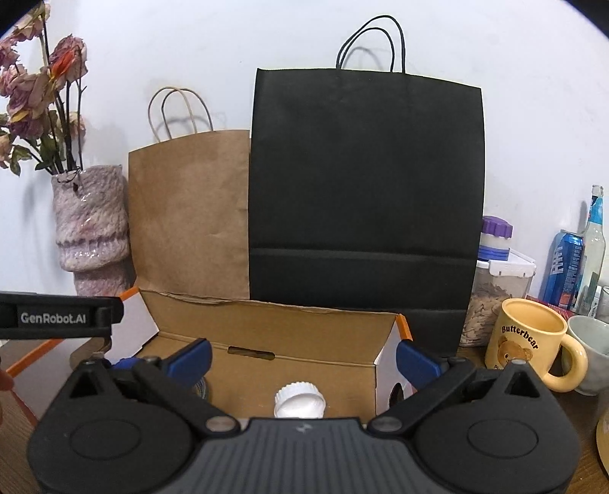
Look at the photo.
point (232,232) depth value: 342 millimeters
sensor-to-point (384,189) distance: 272 millimeters
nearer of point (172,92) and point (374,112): point (374,112)
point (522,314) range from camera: 286 millimeters
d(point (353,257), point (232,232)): 153 millimeters
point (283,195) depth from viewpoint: 282 millimeters
